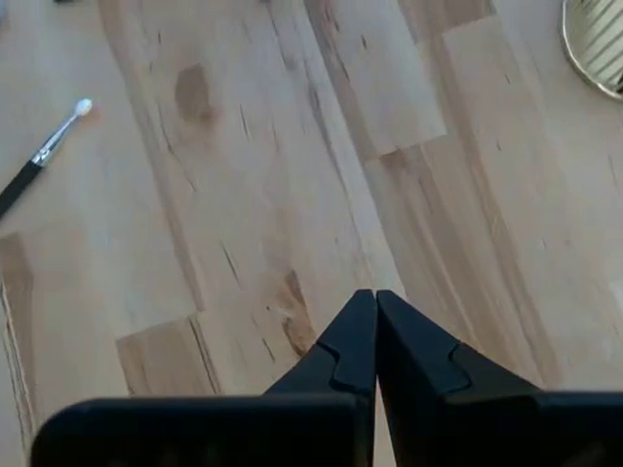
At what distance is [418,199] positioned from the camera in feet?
0.62

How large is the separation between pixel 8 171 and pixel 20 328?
7.5 centimetres

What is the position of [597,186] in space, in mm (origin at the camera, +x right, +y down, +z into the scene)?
(131, -22, 182)

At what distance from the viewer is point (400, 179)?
0.19 meters

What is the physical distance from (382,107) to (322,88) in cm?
3.0

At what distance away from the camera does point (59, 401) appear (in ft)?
0.63

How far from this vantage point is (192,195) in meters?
0.20

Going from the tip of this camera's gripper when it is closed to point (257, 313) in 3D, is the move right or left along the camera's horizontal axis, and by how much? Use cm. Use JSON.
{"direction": "left", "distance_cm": 4.2}

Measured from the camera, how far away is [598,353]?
173 millimetres

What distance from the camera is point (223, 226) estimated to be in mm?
196

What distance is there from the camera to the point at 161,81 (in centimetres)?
20.8

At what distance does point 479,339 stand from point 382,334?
113 mm

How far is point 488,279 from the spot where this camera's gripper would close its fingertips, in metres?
0.10

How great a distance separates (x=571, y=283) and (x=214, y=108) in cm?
18.3

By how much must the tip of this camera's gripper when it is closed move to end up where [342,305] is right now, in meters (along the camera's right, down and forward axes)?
(-0.005, 0.013, 0.078)

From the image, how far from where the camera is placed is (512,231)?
0.18 meters

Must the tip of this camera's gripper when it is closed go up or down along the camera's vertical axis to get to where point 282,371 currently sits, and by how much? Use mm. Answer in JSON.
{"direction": "down", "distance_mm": 42}

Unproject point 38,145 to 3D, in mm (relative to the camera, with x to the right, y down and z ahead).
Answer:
(-131, -42, 210)

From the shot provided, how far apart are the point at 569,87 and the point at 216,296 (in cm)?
19.1

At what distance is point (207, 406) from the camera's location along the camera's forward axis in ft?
0.12

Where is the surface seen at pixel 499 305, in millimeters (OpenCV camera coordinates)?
(83, 32, 180)

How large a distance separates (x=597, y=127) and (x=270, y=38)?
161mm
